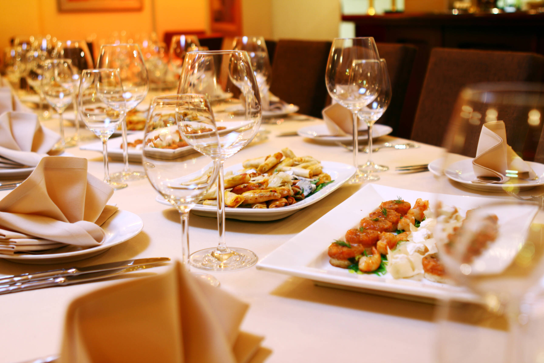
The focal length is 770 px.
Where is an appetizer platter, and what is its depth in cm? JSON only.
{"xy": [396, 245], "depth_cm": 80.6}
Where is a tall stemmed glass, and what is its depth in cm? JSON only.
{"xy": [235, 135], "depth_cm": 86.1}
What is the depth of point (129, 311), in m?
0.585
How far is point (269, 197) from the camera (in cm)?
94.6
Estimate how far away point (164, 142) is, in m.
0.761
